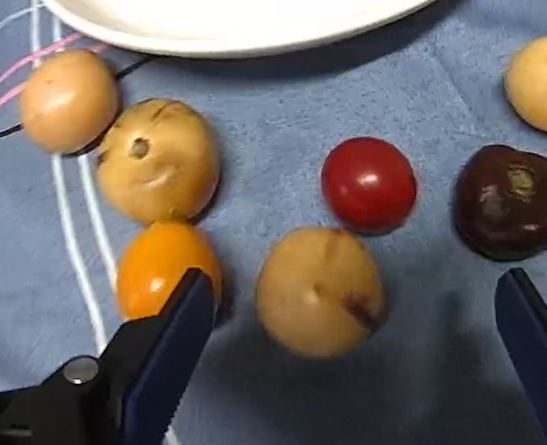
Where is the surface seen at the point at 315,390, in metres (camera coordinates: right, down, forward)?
(0.012, 0.057, 0.156)

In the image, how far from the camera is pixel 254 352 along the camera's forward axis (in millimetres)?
163

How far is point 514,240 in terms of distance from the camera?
0.142 meters

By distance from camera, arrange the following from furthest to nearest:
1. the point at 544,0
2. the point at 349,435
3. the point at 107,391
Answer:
the point at 544,0
the point at 349,435
the point at 107,391

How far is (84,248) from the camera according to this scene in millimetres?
183

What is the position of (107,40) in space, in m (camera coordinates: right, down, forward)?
(-0.065, -0.065, 0.167)

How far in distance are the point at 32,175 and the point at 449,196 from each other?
173 millimetres

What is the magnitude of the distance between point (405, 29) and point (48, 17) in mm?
182

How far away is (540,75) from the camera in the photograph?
0.479 ft

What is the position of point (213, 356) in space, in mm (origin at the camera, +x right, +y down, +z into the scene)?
(-22, 47, 165)

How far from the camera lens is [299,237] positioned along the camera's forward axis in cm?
15.0

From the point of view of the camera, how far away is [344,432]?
150 mm

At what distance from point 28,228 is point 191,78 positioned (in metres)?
0.095

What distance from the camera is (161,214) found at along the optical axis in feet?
0.532

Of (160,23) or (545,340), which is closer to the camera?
(545,340)

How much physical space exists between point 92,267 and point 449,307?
0.433 ft

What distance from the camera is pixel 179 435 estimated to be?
0.158 meters

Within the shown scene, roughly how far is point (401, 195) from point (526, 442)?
9.6cm

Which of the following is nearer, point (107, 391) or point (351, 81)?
point (107, 391)

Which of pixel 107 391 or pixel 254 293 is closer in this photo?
pixel 107 391

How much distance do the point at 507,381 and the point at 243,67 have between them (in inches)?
6.19

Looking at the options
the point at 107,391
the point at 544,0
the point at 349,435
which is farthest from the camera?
the point at 544,0

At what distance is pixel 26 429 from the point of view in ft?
0.248
